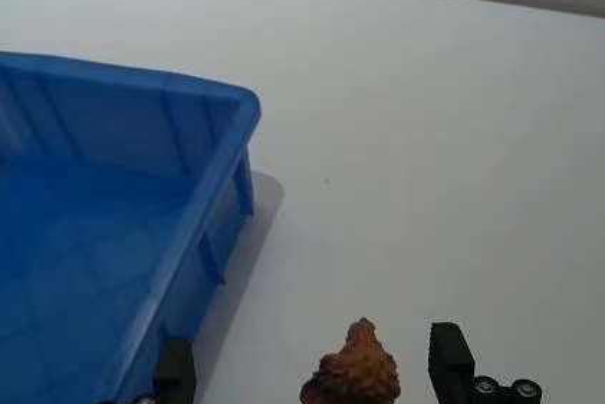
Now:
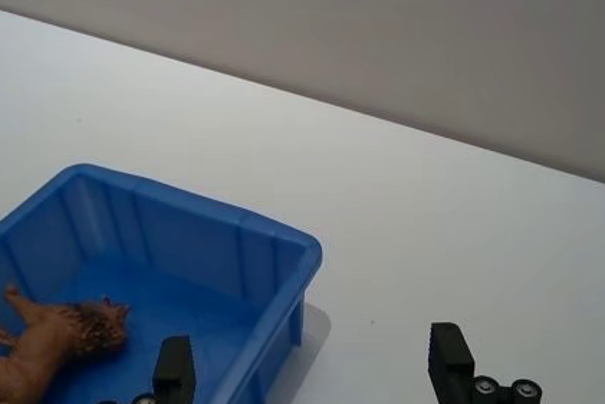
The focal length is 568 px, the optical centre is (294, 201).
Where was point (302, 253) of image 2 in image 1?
[237, 108]
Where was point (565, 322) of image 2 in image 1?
[525, 151]
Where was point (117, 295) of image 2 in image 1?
[46, 193]
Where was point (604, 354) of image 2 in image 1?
[566, 176]
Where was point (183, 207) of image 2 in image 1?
[97, 80]
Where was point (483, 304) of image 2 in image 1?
[439, 145]
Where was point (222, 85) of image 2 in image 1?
out of view
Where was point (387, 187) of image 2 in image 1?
[326, 43]
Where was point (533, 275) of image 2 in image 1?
[488, 109]
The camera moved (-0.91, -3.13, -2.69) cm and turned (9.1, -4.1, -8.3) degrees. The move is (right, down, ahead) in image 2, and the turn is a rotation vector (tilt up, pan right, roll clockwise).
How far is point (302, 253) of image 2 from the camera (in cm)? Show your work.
Match in image 1: (237, 108)
Lens distortion: small
With the camera's turn undone = (237, 108) rotated by (-9.1, 4.1, 8.3) degrees = (286, 195)
Disparity in y = 195 − 253 = -58 px
Pixels from centre = 195 − 201 = -6 px
Depth = (focal length × move down − pixels from centre × move ahead) ÷ disparity = (568 × (-3.13) − (-6) × (-2.69)) ÷ (-58) = (-1777.84 − 16.14) ÷ (-58) = -1793.98 ÷ (-58) = 30.9 cm
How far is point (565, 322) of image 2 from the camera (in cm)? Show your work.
Match in image 1: (525, 151)
Lens distortion: small
With the camera's turn undone = (525, 151) rotated by (-9.1, 4.1, 8.3) degrees = (573, 279)
Disparity in y = 279 − 322 = -43 px
Pixels from centre = 279 − 201 = 78 px
Depth = (focal length × move down − pixels from centre × move ahead) ÷ disparity = (568 × (-3.13) − 78 × (-2.69)) ÷ (-43) = (-1777.84 − (-209.82)) ÷ (-43) = -1568.02 ÷ (-43) = 36.5 cm
